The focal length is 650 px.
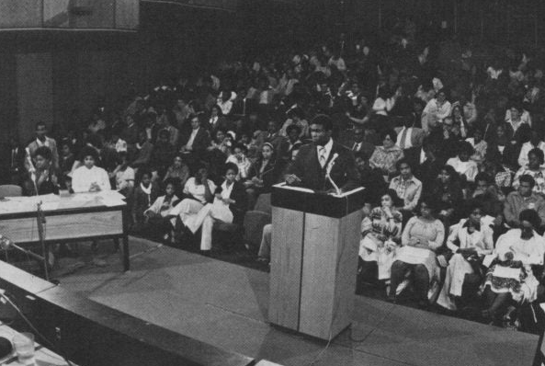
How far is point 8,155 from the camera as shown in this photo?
11298mm

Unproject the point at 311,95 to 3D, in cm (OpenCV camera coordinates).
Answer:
(67, -152, 1125)

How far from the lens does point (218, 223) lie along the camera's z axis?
6.76m

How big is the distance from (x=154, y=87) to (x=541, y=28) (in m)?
10.1

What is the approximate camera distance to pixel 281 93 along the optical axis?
39.9 ft

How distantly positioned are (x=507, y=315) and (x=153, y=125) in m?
6.79

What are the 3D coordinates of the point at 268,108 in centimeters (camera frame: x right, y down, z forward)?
(-6, -131, 1141)

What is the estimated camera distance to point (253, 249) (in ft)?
21.8

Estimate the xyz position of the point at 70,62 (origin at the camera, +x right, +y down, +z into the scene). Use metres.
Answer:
(-4.12, -2.44, 13.24)

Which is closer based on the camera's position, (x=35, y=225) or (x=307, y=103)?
(x=35, y=225)

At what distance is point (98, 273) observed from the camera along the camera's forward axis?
5.97 metres

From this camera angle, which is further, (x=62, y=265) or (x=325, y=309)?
(x=62, y=265)

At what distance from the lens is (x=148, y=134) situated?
403 inches

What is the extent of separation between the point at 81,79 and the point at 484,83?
806 centimetres

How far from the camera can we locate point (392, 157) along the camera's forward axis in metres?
8.05

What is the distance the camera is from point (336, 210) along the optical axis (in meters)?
4.18

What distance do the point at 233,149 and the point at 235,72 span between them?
5.53 m

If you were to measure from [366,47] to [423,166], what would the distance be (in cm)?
795

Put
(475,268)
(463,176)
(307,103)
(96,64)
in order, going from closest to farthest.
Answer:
1. (475,268)
2. (463,176)
3. (307,103)
4. (96,64)

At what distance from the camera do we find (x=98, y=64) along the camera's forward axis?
1388 cm

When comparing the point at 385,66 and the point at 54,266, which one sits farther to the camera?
the point at 385,66

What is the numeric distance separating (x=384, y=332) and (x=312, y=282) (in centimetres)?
74

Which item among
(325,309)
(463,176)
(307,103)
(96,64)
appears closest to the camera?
(325,309)
